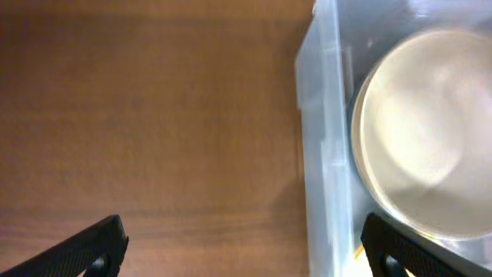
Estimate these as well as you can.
Along the direction of approach, how far does the container seen at (x=357, y=28) lie ahead of the tips? Give it in mm. Roughly is fine.
=> 231
Looking at this frame, how far are the fingertips from the large bowl seen at (x=420, y=131)? Give it in mm. Roughly is fine.
=> 286
lateral delta fingertips to the container seen at (x=357, y=28)
Give it in mm. Roughly is fine.
=> right by 124
